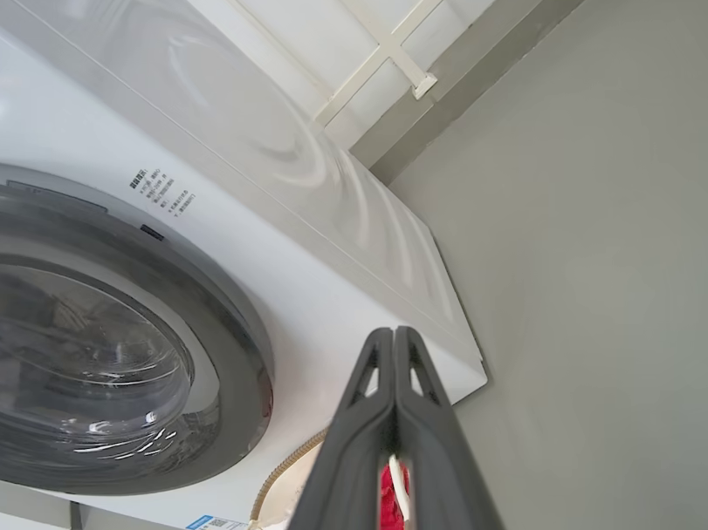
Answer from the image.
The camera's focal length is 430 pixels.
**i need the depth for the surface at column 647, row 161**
0.694m or so.

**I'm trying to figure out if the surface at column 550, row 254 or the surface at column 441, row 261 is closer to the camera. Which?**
That's the surface at column 550, row 254.

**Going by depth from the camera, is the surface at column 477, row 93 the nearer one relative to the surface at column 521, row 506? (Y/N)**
N

